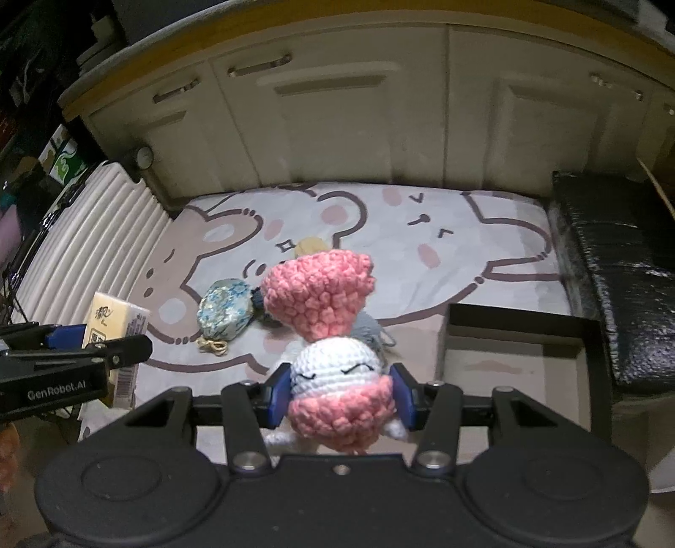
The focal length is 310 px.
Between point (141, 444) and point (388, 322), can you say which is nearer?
point (141, 444)

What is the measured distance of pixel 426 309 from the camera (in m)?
0.387

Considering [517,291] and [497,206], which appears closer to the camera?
[517,291]

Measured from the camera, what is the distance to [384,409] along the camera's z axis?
0.116 meters

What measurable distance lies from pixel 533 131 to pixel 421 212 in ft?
0.773

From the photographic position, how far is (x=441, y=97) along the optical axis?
0.387 meters

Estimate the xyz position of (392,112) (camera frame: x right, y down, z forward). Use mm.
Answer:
(82, -246, 427)

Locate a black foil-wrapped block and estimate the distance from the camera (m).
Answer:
(613, 261), 0.288 m

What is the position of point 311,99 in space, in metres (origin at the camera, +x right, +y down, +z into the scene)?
(-0.041, -0.271, 0.430)

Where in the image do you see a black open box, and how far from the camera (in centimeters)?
[520, 333], 32.3 centimeters

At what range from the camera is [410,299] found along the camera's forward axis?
15.78 inches

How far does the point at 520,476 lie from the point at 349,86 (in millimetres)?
478

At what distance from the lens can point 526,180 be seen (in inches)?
18.06

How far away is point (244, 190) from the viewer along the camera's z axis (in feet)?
2.001

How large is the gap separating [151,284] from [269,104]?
38.3cm

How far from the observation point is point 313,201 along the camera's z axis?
0.544m

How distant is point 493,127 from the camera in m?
0.402

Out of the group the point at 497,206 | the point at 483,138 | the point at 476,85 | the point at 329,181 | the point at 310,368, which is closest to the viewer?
the point at 310,368

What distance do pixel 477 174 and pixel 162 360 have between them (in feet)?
1.934

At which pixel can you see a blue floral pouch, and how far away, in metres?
(226, 314), 0.395 metres
